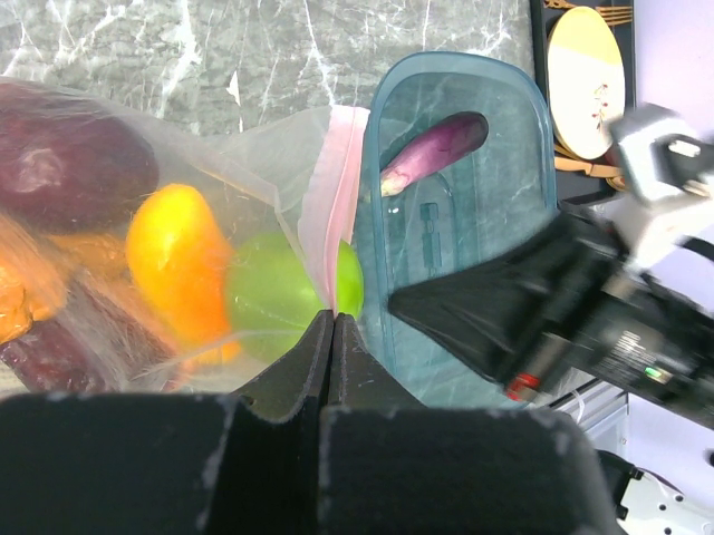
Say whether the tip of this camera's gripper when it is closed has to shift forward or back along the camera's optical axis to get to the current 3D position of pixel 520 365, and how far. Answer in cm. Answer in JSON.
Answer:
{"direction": "forward", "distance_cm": 8.9}

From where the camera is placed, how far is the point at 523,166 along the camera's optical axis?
572 millimetres

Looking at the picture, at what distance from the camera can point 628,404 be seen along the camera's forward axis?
78.5 centimetres

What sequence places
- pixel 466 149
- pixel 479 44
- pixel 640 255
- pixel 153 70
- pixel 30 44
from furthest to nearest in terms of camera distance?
1. pixel 479 44
2. pixel 466 149
3. pixel 153 70
4. pixel 30 44
5. pixel 640 255

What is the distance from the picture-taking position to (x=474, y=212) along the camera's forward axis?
52.6cm

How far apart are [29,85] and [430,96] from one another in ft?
1.173

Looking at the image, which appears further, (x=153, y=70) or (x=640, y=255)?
(x=153, y=70)

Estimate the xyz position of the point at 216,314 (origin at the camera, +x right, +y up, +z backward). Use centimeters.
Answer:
(-8.3, -2.7, -26.1)

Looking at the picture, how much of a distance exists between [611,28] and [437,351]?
0.561 metres

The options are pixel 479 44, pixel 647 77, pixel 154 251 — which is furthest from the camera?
pixel 647 77

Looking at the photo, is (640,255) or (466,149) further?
(466,149)

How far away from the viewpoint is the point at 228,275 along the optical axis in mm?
263

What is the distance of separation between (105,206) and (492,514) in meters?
0.315

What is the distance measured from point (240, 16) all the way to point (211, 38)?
34mm

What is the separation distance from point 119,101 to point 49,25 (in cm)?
5.9

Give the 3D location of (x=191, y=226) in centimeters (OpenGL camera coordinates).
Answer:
(-9.2, 2.5, -24.6)

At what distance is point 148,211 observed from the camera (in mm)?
236

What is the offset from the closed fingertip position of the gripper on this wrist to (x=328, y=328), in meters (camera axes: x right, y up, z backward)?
(-0.002, 0.001, 0.023)

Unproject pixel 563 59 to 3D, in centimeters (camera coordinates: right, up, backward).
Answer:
(28.6, 28.9, -59.2)

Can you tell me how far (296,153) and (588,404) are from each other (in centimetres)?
63.1

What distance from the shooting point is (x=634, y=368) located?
0.223 m

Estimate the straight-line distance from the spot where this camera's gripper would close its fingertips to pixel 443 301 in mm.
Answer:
120

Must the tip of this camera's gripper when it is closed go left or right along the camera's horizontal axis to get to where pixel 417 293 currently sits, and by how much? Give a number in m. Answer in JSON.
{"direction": "right", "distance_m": 0.043}

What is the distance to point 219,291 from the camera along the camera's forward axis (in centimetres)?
26.0

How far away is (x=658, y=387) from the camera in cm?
22.5

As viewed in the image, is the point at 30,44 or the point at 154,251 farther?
the point at 30,44

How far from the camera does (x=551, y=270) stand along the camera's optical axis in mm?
222
